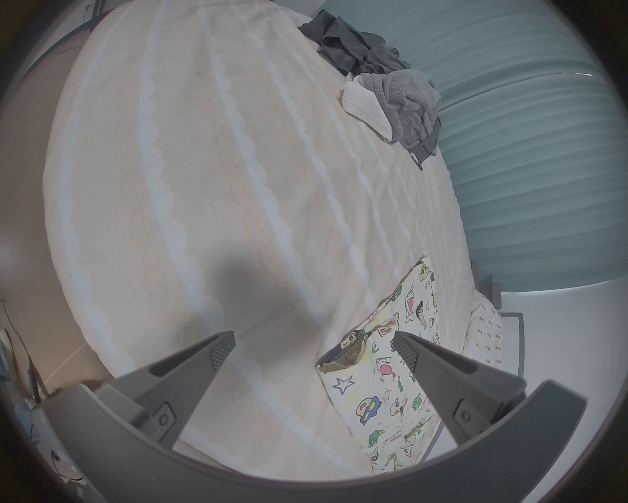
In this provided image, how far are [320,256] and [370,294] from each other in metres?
0.091

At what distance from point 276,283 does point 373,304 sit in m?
0.134

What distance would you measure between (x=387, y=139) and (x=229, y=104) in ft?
0.996

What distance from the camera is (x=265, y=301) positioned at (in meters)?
0.127

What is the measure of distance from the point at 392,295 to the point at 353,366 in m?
0.126

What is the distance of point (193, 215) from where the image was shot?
0.102 meters

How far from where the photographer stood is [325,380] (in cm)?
13.6

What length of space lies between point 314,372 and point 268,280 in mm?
102

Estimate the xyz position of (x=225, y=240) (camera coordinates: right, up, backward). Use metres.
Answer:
(-0.063, 0.008, -0.114)

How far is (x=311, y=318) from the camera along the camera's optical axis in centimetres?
15.0

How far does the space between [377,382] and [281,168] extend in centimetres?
26.9

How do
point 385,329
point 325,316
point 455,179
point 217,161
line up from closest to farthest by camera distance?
point 217,161
point 325,316
point 385,329
point 455,179

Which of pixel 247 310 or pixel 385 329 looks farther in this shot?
pixel 385 329

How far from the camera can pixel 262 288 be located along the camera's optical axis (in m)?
0.127

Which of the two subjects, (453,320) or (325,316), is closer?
(325,316)

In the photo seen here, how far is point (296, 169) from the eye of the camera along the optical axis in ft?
0.523

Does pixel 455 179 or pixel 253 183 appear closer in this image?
pixel 253 183

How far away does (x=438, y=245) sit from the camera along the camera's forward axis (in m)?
0.420

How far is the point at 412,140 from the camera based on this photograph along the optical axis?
35.9 centimetres

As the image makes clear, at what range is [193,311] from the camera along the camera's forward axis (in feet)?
0.314

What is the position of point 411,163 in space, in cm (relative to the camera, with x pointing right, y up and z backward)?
(26.4, 23.6, -38.5)

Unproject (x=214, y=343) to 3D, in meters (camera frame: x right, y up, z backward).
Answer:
(-0.048, -0.045, -0.070)

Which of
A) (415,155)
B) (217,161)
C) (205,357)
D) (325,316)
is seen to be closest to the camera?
(205,357)
